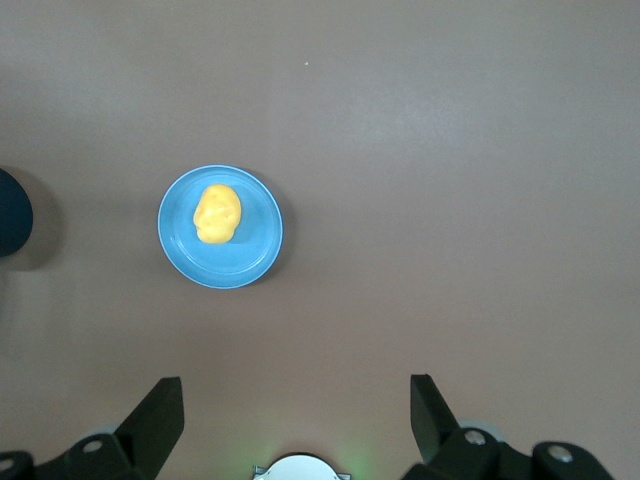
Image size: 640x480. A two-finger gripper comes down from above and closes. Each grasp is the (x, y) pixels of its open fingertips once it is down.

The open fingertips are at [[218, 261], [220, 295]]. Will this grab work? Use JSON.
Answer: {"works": true}

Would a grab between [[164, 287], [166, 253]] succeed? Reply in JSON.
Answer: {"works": false, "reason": "finger_hits_object"}

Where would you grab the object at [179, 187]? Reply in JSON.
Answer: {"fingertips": [[226, 262], [231, 295]]}

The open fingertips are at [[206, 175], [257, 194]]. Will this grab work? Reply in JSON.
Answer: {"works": false, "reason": "slips"}

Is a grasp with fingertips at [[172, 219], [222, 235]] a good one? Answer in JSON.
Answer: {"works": false, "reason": "finger_hits_object"}

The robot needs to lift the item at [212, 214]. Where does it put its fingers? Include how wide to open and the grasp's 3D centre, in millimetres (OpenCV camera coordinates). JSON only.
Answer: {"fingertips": [[194, 204], [247, 223]], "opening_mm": 87, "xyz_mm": [-159, -43, 604]}

